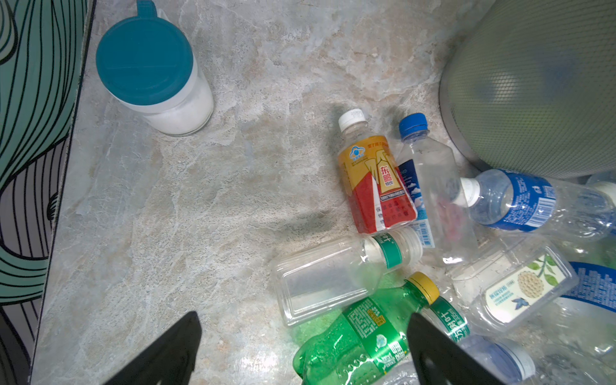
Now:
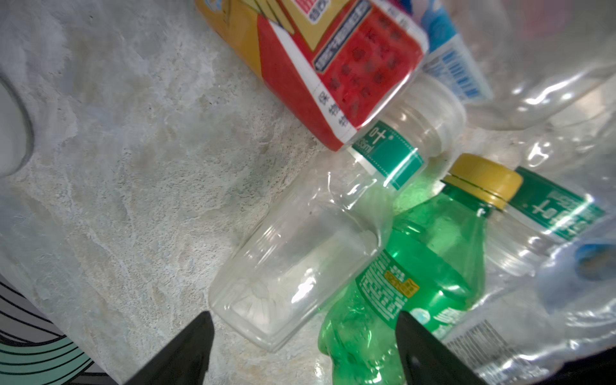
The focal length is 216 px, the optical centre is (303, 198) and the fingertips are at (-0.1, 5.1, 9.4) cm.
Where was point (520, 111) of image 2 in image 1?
[443, 260]
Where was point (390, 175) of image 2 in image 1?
[388, 259]
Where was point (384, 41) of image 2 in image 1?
[404, 205]
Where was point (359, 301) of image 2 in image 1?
[344, 325]
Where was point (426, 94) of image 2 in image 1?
[410, 234]
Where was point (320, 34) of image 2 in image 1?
[386, 190]
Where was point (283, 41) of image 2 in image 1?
[373, 184]
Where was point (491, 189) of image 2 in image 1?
[427, 291]
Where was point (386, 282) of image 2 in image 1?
[367, 315]
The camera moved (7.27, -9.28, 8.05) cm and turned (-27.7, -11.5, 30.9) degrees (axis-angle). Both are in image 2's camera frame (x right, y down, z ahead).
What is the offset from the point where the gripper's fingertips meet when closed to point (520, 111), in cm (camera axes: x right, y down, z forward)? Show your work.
Same point in image 1: (443, 260)
Lens distortion: small, but non-square pixels can throw off triangulation
Depth ≈ 8.9 cm
Right of the camera ≈ 8.9 cm
Down from the camera ≈ -3.3 cm
From the fingertips = (right, down, depth) - fingertips = (8.9, -3.3, 8.9) - (-0.1, 5.1, 9.4) = (9.0, -8.4, -0.5) cm
Is that point where the fingertips would close? no
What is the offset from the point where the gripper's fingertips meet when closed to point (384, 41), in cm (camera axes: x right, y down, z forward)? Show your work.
Same point in image 1: (404, 205)
Lens distortion: small
Corrected for the turn = (404, 205) rotated by (27.7, 11.5, -30.9) degrees = (440, 1)
Shift in x = 440 - 384 = 56 px
Pixels from centre = 440 - 303 = 137 px
Depth = (focal length × move right - pixels from centre × move ahead) / shift = (216 × 7.27 - 137 × 8.05) / 56 = (1570.32 - 1102.85) / 56 = 467.47 / 56 = 8.3 cm
Right of the camera ≈ 3.2 cm
Down from the camera ≈ -5.6 cm
From the fingertips = (right, down, depth) - fingertips = (3.2, -5.6, 8.3) - (-0.1, 5.1, 9.4) = (3.3, -10.7, -1.1) cm
Is that point where the fingertips would close? no
